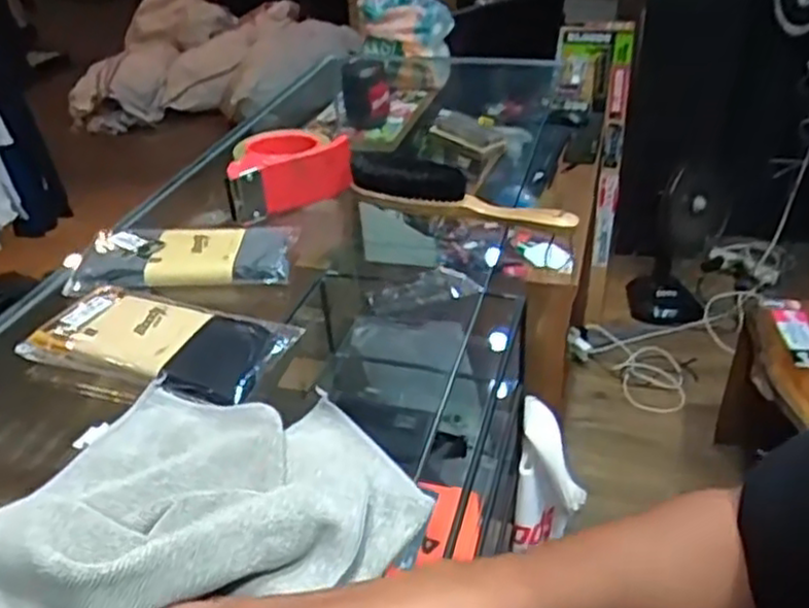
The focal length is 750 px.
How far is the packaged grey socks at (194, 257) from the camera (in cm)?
69.2
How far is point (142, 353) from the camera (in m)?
0.574
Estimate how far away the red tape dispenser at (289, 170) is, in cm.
79.5
